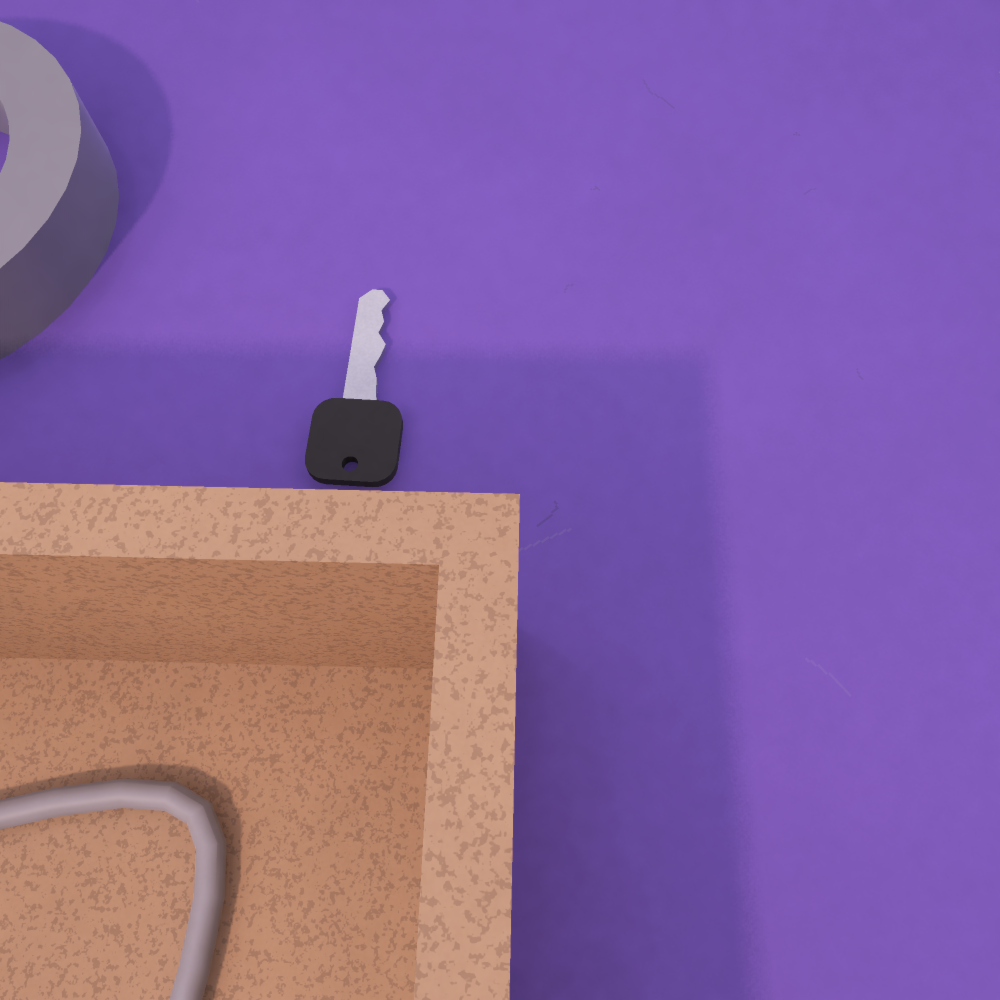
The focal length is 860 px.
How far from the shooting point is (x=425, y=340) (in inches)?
8.96

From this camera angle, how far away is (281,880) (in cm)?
17.4

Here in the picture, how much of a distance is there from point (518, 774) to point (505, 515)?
8.1cm

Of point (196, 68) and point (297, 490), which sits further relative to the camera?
point (196, 68)

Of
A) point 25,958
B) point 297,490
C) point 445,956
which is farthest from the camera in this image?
point 25,958

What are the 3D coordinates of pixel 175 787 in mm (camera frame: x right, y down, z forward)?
(-66, 59, 177)

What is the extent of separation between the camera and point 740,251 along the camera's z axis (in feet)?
0.782

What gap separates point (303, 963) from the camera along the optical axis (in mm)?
168

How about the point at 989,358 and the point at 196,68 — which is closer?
the point at 989,358

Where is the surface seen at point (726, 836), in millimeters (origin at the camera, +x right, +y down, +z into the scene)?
(47, 70, 180)

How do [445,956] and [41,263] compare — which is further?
[41,263]

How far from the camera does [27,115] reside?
0.747ft

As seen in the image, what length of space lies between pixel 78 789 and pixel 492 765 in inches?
4.27

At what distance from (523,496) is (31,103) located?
16.8 centimetres

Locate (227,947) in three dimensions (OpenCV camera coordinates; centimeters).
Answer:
(-5.4, 8.8, 17.0)

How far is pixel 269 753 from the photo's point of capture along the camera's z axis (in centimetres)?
18.4

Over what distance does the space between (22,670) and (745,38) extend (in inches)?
10.63

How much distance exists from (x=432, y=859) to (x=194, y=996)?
8.6 cm

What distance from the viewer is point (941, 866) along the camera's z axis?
0.177 metres

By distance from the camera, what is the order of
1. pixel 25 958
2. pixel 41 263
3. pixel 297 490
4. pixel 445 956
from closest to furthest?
pixel 445 956 < pixel 297 490 < pixel 25 958 < pixel 41 263

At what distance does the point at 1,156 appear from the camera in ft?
0.833

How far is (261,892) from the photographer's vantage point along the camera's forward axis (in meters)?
0.173

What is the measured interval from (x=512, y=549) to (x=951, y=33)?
0.253 metres
